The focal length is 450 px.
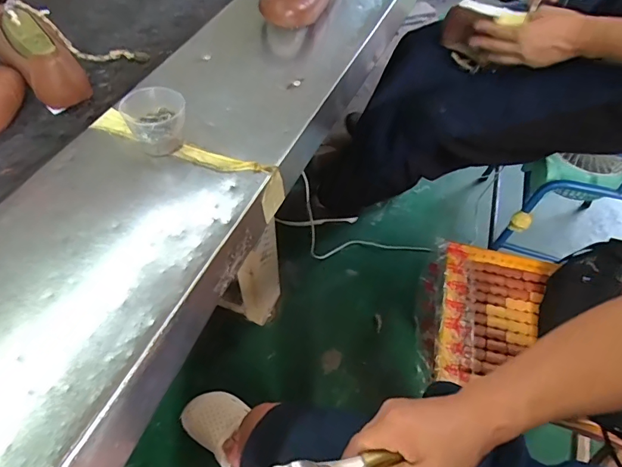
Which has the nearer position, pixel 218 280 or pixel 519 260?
pixel 218 280

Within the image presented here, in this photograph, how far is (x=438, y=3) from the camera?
1947 millimetres

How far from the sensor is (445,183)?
4.171 feet

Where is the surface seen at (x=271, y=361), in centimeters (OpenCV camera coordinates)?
(-9.1, 29.5, 103.6)

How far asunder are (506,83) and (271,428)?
2.203ft

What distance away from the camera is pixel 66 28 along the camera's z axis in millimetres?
686

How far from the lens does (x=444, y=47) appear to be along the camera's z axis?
0.83 metres

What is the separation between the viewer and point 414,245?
120.6 cm

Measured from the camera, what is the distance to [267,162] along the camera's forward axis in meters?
0.48

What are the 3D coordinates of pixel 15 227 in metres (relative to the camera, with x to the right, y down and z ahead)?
(-0.274, -0.006, 0.418)

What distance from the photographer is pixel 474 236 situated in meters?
1.19

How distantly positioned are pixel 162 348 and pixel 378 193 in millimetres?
812

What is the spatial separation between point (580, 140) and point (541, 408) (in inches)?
22.23

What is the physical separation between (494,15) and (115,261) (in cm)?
72.0

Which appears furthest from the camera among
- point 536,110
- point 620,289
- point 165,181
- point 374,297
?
point 374,297

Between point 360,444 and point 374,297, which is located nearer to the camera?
point 360,444

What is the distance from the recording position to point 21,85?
1.856 ft

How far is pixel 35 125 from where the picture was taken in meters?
0.56

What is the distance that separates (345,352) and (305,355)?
9.2 centimetres

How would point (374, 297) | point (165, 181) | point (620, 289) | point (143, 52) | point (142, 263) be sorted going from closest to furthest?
point (142, 263)
point (165, 181)
point (620, 289)
point (143, 52)
point (374, 297)

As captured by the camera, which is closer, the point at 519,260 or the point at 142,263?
the point at 142,263

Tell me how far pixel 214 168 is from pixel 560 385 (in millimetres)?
376

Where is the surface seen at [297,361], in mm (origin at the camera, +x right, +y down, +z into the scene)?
(-31, 295, 1037)
